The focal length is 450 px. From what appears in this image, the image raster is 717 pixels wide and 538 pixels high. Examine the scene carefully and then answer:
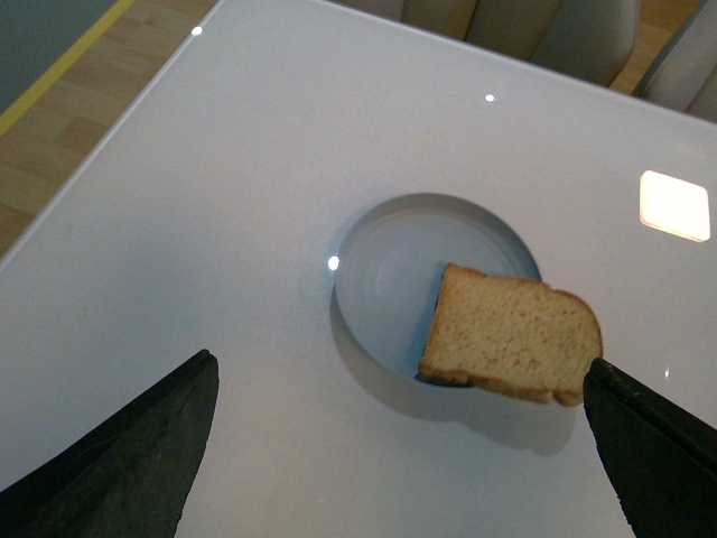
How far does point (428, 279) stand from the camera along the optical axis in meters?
0.428

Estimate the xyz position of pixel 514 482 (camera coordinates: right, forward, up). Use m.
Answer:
(0.126, 0.356, -0.166)

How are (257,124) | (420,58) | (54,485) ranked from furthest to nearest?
(420,58), (257,124), (54,485)

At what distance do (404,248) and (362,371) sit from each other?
13.1cm

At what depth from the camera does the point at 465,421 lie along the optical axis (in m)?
0.372

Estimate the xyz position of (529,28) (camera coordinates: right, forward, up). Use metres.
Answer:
(0.274, 0.707, 0.394)

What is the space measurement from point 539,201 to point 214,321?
0.368 m

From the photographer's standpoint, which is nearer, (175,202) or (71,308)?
(71,308)

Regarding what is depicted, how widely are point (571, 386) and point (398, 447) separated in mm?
146

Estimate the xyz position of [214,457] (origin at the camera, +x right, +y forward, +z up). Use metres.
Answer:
(-0.112, 0.347, -0.142)

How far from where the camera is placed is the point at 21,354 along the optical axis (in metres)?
0.371

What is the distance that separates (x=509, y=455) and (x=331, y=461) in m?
0.146

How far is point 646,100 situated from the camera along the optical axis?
0.647 meters

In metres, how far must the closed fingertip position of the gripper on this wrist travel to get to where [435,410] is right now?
0.293

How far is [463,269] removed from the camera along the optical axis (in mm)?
413

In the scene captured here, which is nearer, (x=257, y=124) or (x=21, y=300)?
(x=21, y=300)

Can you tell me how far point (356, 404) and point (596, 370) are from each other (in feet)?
0.960

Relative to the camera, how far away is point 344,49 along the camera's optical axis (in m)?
0.591

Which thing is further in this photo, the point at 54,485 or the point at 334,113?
the point at 334,113

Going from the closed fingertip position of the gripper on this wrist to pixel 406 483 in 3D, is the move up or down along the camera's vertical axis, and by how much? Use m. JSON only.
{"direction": "down", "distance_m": 0.142}

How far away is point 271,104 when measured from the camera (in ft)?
1.730

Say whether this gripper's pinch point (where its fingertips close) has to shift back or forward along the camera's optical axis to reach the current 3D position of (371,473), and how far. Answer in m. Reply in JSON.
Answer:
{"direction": "forward", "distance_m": 0.248}

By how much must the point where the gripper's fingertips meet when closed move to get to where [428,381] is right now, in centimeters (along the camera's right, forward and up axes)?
(4.9, 26.6, -6.6)

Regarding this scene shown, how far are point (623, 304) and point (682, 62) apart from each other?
16.22 inches

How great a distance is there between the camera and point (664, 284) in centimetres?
46.6

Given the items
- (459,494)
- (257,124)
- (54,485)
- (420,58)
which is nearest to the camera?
(54,485)

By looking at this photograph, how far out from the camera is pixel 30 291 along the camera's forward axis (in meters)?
0.396
